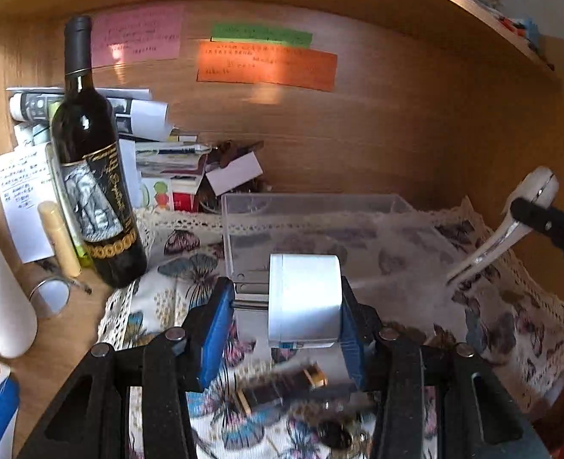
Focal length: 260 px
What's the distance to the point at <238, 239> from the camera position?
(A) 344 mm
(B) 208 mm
(A)
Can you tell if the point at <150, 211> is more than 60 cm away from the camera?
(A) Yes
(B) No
(B)
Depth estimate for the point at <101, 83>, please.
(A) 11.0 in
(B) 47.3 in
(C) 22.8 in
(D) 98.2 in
(A)
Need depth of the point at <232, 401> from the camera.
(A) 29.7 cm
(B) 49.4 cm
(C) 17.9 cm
(C)
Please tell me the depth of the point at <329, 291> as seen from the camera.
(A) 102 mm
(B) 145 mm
(A)
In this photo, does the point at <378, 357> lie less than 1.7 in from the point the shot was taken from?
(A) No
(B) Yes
(A)
